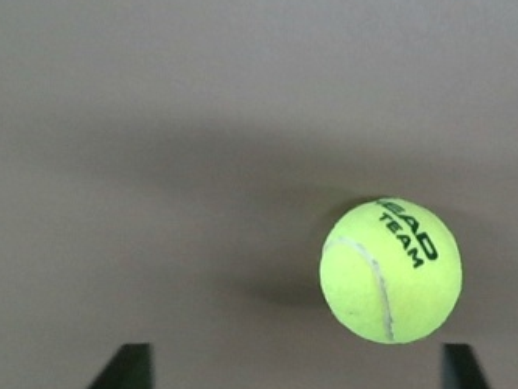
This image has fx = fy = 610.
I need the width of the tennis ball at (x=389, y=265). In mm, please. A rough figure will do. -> 63 mm
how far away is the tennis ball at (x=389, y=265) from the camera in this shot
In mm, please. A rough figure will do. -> 258 mm
